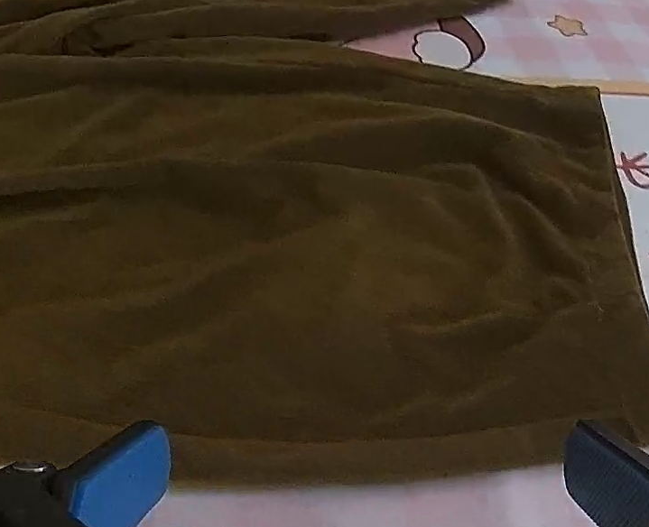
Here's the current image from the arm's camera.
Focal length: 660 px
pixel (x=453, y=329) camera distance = 23.3 cm
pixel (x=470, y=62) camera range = 35.7 cm
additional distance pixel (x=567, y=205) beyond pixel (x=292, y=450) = 6.5 cm
